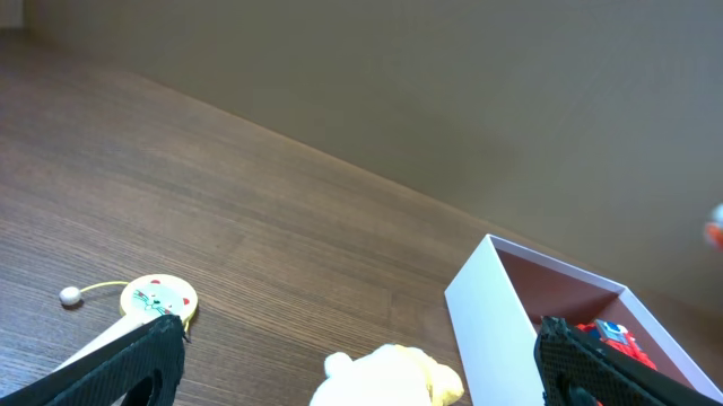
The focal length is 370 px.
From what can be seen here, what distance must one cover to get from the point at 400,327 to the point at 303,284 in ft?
0.332

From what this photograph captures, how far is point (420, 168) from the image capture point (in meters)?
0.625

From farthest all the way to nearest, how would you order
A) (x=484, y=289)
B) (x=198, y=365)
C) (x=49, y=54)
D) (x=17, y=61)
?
(x=49, y=54)
(x=17, y=61)
(x=484, y=289)
(x=198, y=365)

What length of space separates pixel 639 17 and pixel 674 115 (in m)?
0.167

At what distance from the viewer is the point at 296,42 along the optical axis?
0.538 metres

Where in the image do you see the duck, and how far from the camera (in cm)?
(389, 377), 21.1 cm

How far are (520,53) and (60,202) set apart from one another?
0.576 metres

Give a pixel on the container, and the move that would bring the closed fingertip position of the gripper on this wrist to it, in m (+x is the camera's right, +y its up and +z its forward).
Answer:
(487, 323), offset (0.111, -0.073, 0.230)

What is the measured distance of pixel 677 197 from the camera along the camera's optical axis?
623 mm

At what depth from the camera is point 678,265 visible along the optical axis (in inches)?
27.13

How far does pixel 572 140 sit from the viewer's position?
586 mm

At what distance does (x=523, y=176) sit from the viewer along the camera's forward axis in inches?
24.41

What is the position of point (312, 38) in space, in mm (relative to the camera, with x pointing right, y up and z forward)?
(-75, 242, 535)

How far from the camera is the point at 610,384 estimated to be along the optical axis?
0.223 ft

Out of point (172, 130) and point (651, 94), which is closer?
point (172, 130)

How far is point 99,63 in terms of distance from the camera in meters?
0.557

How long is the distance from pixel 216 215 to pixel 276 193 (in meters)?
0.095

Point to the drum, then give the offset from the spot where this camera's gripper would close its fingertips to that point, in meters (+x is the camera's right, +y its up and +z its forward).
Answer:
(158, 299), offset (-0.145, -0.035, 0.164)

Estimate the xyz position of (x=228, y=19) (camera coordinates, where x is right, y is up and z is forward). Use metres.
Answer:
(-0.196, 0.267, 0.528)

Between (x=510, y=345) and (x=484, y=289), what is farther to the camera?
(x=484, y=289)
